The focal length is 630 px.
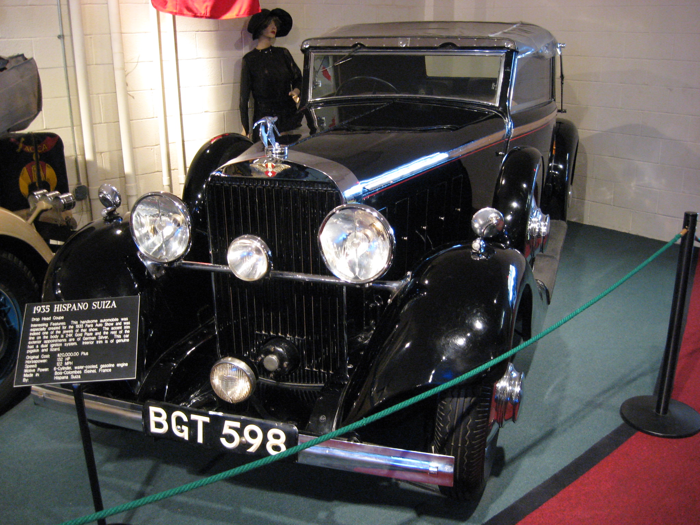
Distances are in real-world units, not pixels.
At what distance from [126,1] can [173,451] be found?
132 inches

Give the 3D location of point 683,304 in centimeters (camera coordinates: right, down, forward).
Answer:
(137, 17, 258)

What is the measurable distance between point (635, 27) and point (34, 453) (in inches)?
196

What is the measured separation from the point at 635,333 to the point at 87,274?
2.87m

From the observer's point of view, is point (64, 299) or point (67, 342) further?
point (64, 299)

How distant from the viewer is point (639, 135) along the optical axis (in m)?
5.07

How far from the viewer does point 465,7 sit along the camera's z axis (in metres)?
6.23

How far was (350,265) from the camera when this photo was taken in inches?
80.4

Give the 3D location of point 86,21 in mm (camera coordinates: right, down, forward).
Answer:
(-1780, -1634, 4262)

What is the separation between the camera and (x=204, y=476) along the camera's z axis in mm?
2396

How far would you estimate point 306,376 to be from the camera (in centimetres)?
235

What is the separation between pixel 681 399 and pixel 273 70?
3659 mm

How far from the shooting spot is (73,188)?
14.4ft

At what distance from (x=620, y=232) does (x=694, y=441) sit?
300 centimetres

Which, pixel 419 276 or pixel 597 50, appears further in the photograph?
pixel 597 50

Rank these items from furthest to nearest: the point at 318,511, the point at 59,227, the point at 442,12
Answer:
the point at 442,12 → the point at 59,227 → the point at 318,511

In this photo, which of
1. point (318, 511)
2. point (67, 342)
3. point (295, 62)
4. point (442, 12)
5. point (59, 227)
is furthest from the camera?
point (442, 12)

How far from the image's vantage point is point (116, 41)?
437cm

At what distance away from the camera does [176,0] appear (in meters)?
4.41

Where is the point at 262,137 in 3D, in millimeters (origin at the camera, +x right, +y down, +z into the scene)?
(-316, -452, 2271)

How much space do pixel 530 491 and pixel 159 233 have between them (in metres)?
1.66

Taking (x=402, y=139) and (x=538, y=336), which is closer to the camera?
(x=538, y=336)

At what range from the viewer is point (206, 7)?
14.6 feet
